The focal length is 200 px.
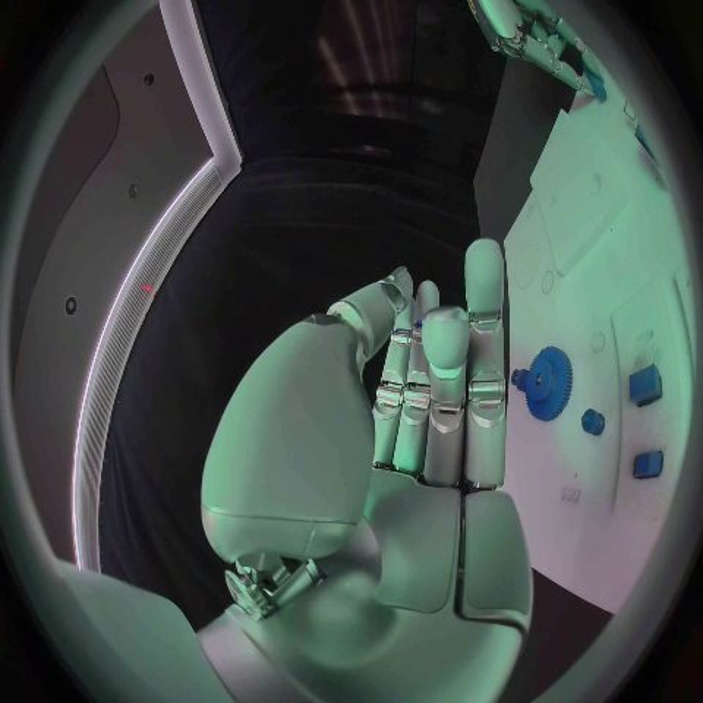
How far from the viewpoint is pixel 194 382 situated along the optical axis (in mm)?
662

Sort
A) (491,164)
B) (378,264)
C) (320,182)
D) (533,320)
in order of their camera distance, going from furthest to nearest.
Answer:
(320,182)
(378,264)
(491,164)
(533,320)

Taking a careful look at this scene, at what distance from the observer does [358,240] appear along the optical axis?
29.27 inches

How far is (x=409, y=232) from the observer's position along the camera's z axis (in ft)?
2.412

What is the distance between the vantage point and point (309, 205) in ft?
2.750

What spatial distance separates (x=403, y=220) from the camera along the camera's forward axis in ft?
2.473

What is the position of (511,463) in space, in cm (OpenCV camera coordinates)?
(18.6, 10.5, 17.8)

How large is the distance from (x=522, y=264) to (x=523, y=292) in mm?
42

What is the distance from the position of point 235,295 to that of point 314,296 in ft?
1.225

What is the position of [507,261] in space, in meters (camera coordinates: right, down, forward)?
(0.273, -0.130, 0.280)

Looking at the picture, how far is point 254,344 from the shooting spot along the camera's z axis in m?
0.673

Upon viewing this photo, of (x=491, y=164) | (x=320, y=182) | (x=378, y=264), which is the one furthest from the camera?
(x=320, y=182)

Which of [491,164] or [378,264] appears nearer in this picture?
[491,164]

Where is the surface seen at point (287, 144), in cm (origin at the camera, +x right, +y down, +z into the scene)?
(-40.9, -102.6, 93.3)

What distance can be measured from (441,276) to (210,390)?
939 millimetres

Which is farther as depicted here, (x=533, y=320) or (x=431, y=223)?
(x=431, y=223)

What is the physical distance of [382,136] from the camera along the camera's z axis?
2.550 ft

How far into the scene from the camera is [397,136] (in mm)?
755

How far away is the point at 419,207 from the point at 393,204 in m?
0.118

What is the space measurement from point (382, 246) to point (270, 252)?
482 mm

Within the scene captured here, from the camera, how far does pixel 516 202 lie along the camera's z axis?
0.263 metres

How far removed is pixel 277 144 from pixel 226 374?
1157 millimetres

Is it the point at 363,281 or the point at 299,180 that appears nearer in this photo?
the point at 363,281
